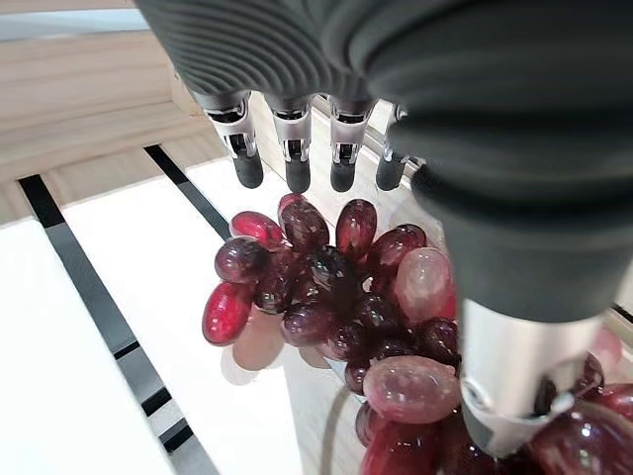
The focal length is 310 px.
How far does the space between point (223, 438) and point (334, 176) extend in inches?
5.14

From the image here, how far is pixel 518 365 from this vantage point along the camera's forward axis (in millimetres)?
68

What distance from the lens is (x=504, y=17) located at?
1.48 inches

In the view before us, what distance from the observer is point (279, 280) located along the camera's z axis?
0.136m

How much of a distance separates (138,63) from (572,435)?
0.279 m

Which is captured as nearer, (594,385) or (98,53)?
(594,385)

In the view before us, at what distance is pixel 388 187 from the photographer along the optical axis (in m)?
0.164

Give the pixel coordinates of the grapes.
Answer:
[335,286]

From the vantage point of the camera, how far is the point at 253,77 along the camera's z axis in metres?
0.076

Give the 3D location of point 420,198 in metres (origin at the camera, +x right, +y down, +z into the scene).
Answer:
(0.020, -0.012, 0.064)

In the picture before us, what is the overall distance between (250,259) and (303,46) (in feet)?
0.266

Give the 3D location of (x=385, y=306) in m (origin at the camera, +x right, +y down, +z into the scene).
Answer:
(0.027, 0.022, 0.135)

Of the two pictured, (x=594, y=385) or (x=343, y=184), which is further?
(x=343, y=184)

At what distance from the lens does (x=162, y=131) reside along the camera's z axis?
22.4cm

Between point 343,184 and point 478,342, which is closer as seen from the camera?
point 478,342

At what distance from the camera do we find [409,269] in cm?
13.0

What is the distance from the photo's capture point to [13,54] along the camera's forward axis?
0.158 meters
